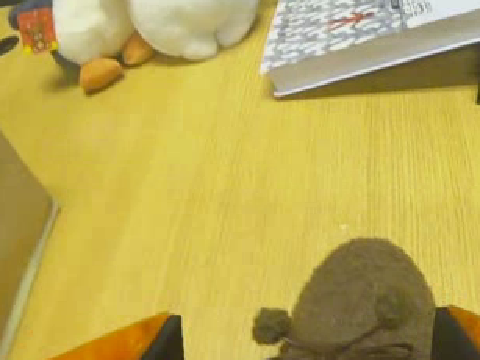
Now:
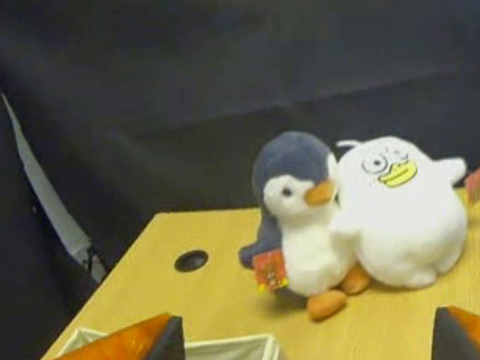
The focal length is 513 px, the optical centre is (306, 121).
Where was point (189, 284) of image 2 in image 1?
out of view
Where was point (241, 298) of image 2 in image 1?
[31, 77]
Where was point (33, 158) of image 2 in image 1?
out of view
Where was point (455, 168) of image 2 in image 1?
out of view
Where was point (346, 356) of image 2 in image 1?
[103, 128]
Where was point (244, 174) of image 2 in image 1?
out of view
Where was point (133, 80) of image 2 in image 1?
out of view
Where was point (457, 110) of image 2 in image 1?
out of view
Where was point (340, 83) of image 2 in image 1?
out of view
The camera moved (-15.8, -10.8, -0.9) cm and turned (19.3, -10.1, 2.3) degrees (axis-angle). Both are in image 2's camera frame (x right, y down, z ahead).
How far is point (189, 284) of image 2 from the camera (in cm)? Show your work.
Same point in image 1: out of view, so can't triangulate
Depth ≈ 70.0 cm
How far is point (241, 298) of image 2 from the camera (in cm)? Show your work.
Same point in image 1: (31, 77)
Lens distortion: too large to triangulate
Depth ≈ 64.4 cm
